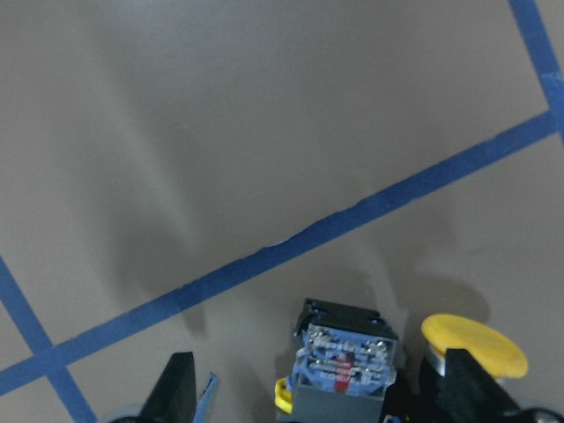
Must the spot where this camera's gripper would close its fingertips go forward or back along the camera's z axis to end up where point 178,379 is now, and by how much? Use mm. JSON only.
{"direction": "back", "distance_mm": 34}

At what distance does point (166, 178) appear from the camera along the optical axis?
0.551 feet

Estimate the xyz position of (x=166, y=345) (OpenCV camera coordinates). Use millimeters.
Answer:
(-51, 57, 176)

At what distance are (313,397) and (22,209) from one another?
0.454 ft

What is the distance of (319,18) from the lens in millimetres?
161

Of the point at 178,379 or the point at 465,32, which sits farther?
the point at 465,32

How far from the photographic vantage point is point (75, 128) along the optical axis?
0.165 metres

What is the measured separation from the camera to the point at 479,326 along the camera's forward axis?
168 mm

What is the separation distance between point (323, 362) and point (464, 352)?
48 millimetres

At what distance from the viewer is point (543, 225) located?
17.3cm

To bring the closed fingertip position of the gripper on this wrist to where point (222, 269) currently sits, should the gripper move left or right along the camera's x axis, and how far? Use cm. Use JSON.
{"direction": "left", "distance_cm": 3.9}

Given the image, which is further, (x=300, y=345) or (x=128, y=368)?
(x=128, y=368)

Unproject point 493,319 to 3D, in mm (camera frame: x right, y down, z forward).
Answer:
(91, 46, 178)

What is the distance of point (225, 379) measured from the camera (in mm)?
179

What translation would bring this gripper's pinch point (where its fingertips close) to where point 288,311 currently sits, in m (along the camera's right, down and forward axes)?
(-0.011, -0.015, 0.015)

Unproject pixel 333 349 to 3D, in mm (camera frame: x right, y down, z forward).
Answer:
(18, 49, 147)

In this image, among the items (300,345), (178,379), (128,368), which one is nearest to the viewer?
(178,379)

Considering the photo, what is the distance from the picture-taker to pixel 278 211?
17.0 cm

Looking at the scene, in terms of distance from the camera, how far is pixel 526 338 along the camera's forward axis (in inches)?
7.07

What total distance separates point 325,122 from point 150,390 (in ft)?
0.452

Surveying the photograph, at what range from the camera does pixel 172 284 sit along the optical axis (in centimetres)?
17.3

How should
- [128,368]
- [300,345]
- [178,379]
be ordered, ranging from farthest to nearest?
[128,368] → [300,345] → [178,379]

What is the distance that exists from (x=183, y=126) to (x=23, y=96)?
65 millimetres

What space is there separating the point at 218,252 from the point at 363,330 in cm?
6.6

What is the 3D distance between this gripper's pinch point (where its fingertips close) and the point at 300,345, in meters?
0.011

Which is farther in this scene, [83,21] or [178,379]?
[83,21]

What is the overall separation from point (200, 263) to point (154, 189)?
0.118 ft
